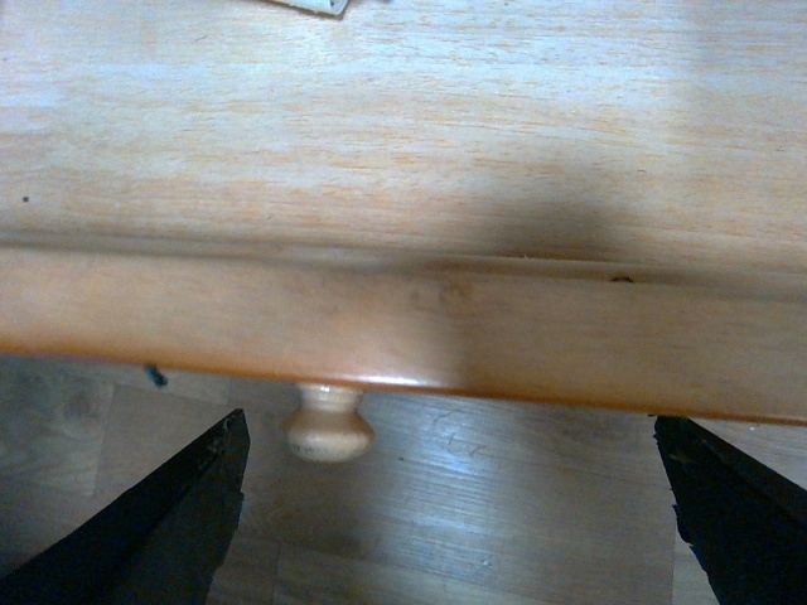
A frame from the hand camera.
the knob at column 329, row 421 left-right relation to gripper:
left
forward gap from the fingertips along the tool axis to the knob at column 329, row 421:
0.01 meters
